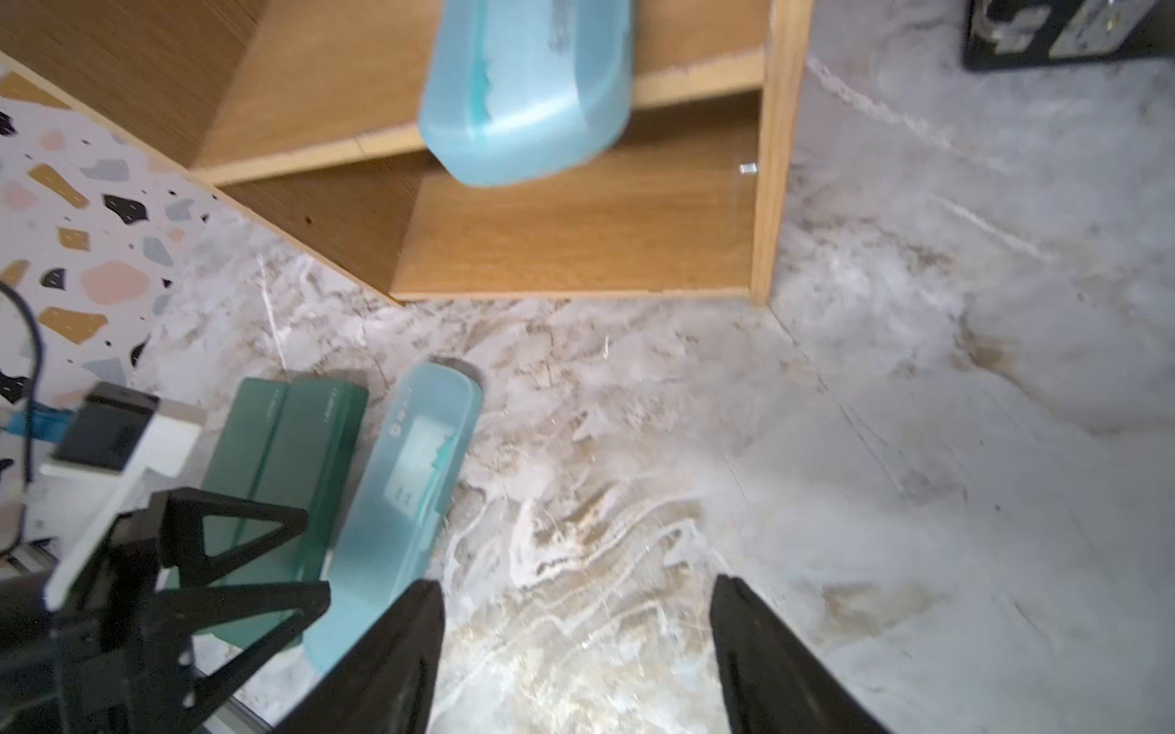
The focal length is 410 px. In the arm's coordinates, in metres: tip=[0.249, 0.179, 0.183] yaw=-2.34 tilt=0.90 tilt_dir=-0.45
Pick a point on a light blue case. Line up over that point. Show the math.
Light blue case: at (528, 90)
Where the gripper would land: (685, 564)
Gap right in the image ≈ -0.010 m
Gap up in the image ≈ 0.134 m
Image right, in the arm's axes = (cos(yaw), sin(yaw)) = (cos(-2.34), sin(-2.34)) = (-0.696, -0.718)
Image up, in the arm's axes = (-sin(yaw), cos(yaw)) = (0.718, -0.696)
Move = gap right × image right + gap up × image up = -0.010 × (-0.696, -0.718) + 0.134 × (0.718, -0.696) = (0.103, -0.086) m
Target = tip + move = (0.249, 0.179) + (0.103, -0.086) = (0.352, 0.093) m
Length of the move = √(0.103² + (-0.086)²) = 0.134 m
Lined up already (within 0.02 m)? 0.134 ≥ 0.02, so no
